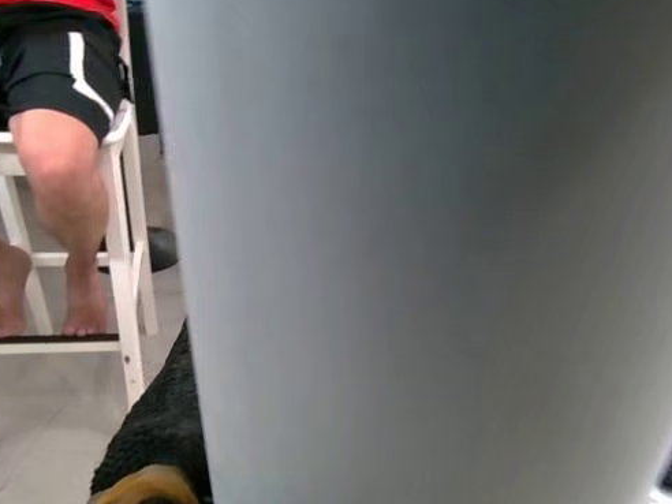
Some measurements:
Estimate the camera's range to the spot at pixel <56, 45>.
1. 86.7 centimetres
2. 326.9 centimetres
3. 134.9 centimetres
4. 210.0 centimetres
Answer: 1. 86.7 centimetres
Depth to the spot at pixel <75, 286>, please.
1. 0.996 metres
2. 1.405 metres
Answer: 1. 0.996 metres
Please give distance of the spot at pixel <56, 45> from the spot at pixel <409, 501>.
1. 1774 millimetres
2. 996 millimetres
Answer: 2. 996 millimetres
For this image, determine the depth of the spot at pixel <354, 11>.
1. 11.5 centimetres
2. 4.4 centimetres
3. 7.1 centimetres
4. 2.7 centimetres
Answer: 2. 4.4 centimetres
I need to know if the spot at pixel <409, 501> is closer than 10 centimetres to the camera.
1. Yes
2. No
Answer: 1. Yes
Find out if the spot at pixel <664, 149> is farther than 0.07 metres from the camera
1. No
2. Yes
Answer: 1. No
